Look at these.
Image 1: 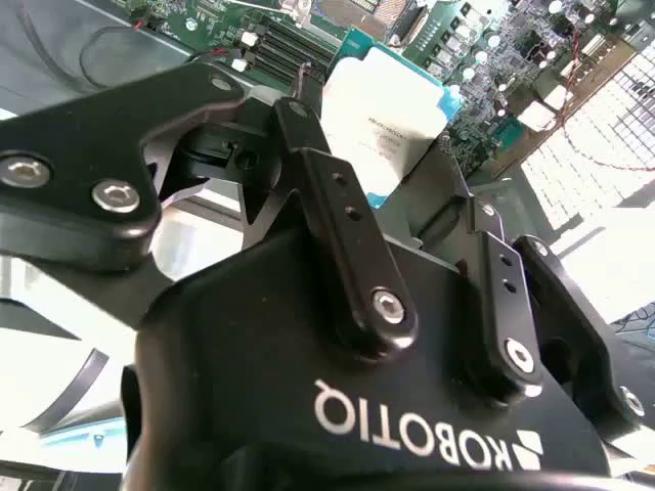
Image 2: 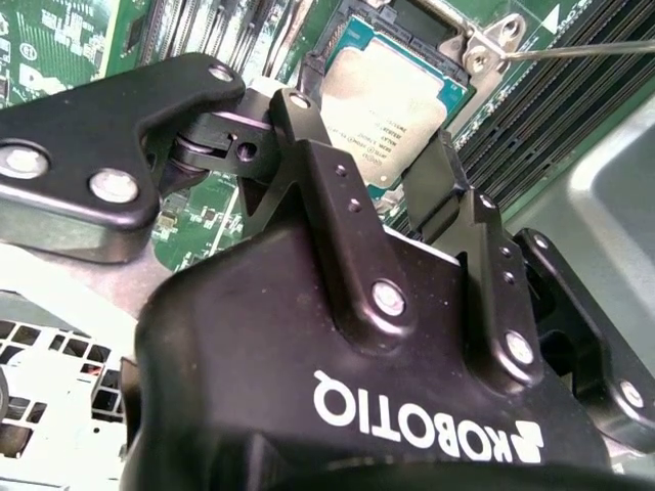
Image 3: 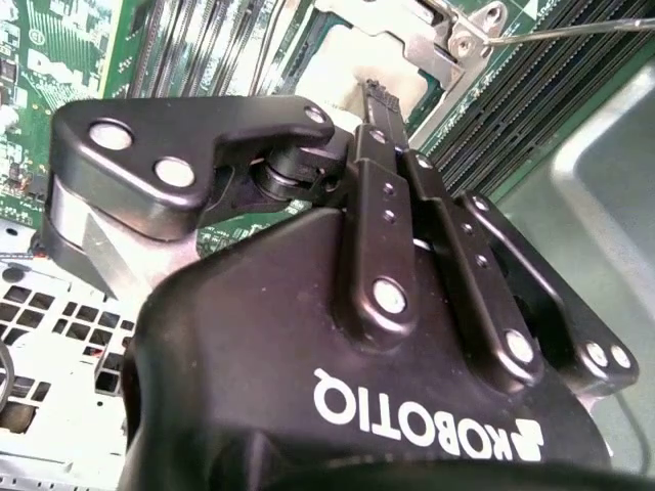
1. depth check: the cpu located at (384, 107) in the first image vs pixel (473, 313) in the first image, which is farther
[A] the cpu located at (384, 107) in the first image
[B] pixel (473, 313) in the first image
[A]
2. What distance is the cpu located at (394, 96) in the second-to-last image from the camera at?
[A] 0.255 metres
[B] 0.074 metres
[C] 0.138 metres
[C]
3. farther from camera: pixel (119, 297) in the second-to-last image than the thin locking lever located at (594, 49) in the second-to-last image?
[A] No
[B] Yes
[A]
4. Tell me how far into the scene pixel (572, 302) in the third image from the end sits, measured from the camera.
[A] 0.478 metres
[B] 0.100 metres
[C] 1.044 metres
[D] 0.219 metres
[B]
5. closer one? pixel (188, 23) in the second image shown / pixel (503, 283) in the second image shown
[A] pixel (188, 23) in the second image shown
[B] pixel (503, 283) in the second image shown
[B]
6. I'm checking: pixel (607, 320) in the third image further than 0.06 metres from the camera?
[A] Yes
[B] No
[A]
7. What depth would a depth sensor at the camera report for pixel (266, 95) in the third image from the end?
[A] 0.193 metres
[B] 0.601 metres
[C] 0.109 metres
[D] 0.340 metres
[C]
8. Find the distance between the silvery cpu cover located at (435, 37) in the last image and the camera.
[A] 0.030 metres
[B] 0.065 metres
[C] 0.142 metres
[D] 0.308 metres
[C]
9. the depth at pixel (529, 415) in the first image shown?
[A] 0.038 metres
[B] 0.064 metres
[B]
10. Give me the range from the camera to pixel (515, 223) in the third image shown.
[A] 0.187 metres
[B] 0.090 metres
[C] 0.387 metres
[A]
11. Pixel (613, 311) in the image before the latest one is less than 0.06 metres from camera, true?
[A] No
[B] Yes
[A]
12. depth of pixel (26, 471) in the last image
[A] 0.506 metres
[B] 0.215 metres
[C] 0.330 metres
[B]
